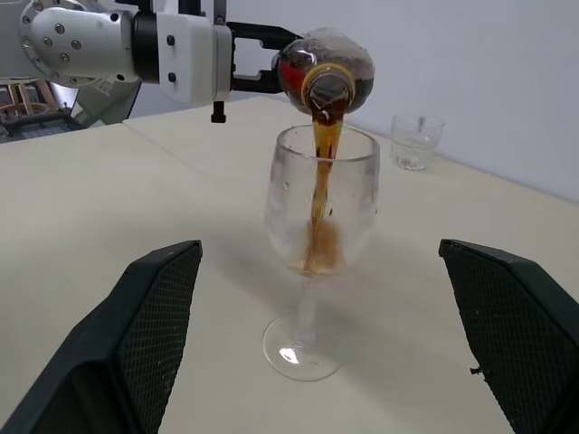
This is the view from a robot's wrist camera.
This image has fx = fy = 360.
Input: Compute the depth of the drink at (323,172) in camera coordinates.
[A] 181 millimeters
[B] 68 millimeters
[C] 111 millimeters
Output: A
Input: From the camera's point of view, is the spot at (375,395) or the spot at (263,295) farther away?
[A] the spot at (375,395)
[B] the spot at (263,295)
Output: B
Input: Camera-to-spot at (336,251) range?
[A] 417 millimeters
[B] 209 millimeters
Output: B
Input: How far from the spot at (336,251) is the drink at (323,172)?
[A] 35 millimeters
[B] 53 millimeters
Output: B
